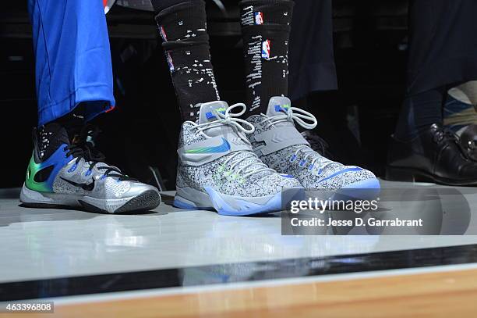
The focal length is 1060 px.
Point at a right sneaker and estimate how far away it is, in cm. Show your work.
Position in the image: (79, 176)
Edge pixels: (31, 157), (156, 205)
Apparent size = sqrt((156 - 31)^2 + (205 - 157)^2) = 134 px
True size ≈ 29.2 cm
Distance = focal length * true size / apparent size = 1060 * 29.2 / 134 = 231.0 cm
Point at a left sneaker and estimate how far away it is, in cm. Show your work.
Position in the image: (302, 155)
Edge pixels: (252, 116), (375, 197)
Apparent size = sqrt((375 - 252)^2 + (197 - 116)^2) = 147 px
True size ≈ 31.8 cm
Distance = focal length * true size / apparent size = 1060 * 31.8 / 147 = 229.3 cm
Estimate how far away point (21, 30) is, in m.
2.789
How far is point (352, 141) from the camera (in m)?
3.228
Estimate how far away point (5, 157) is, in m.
2.975
